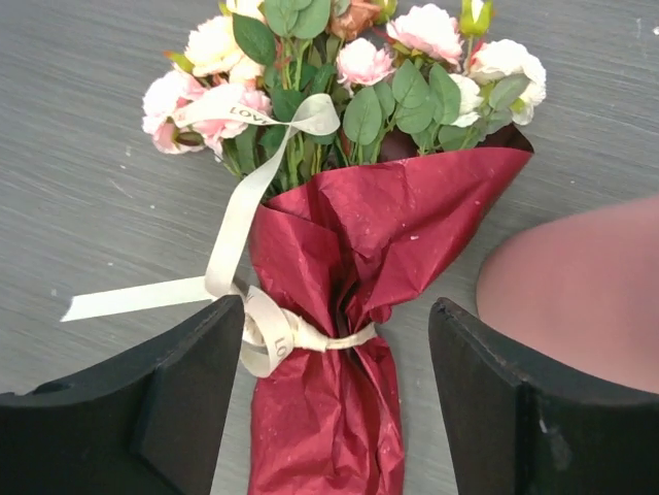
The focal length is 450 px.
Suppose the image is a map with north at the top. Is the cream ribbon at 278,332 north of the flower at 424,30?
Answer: no
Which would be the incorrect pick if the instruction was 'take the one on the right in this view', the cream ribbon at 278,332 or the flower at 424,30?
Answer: the cream ribbon
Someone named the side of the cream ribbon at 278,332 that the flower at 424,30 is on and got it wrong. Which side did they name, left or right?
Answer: left
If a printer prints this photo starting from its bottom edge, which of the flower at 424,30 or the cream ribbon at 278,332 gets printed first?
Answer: the cream ribbon
